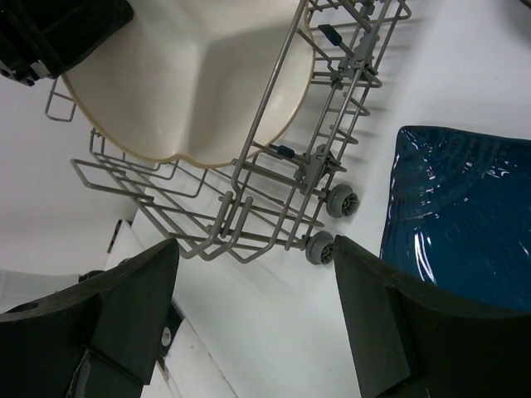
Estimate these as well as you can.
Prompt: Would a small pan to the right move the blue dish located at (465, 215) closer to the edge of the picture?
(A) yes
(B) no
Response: (B) no

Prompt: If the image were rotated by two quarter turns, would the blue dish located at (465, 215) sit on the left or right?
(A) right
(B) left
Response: (B) left

